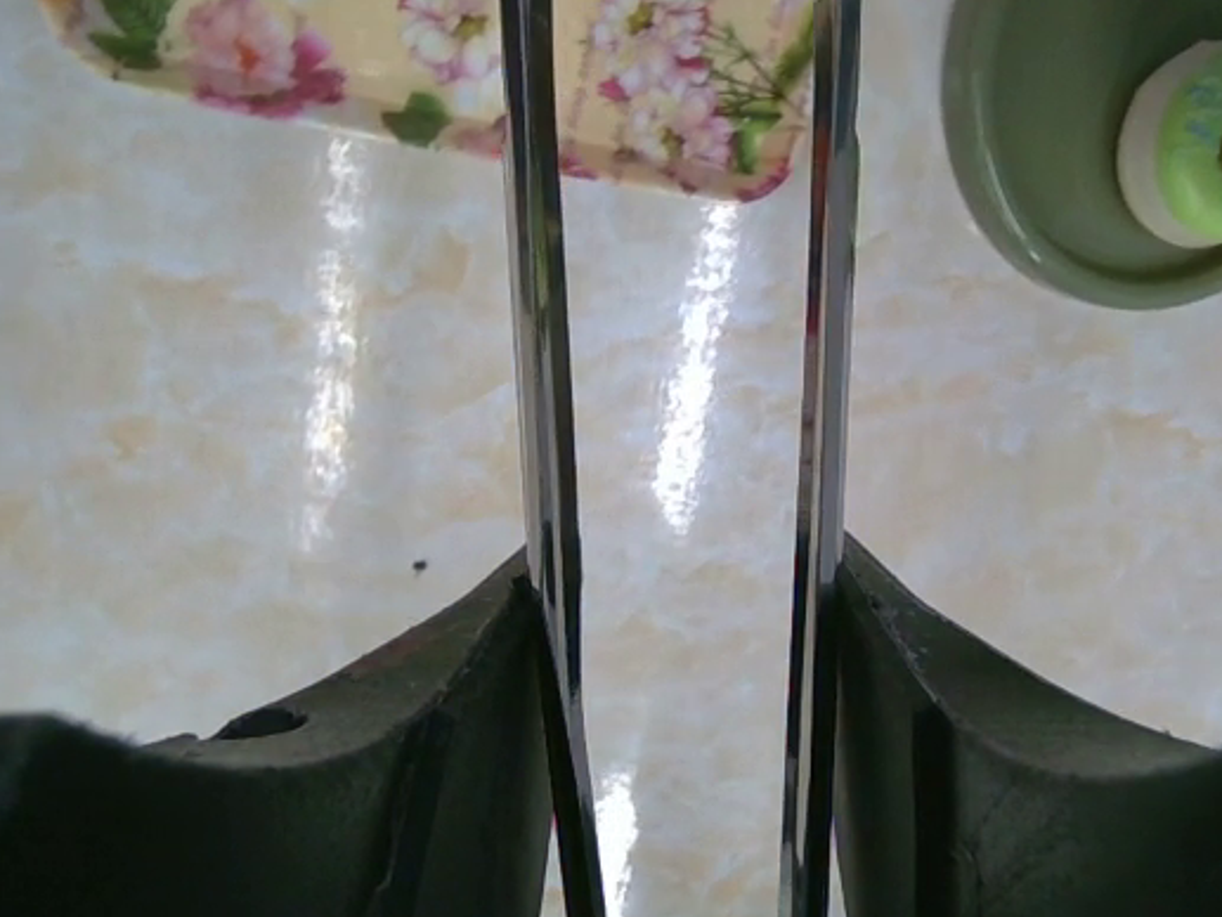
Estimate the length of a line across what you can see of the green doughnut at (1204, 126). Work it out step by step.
Real size ≈ 6.8 cm
Edge pixels: (1200, 43), (1207, 244)
Size in the image = √((1207 − 1200)² + (244 − 43)²) = 201 px
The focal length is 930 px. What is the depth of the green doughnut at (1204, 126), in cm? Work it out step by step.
Distance = focal length × real size ÷ size in the image = 930 × 6.8 ÷ 201 = 31.5 cm
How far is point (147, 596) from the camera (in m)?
0.307
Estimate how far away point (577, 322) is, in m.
0.312
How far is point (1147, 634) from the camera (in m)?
0.412
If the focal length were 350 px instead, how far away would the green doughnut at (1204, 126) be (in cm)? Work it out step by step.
Distance = focal length × real size ÷ size in the image = 350 × 6.8 ÷ 201 = 11.8 cm
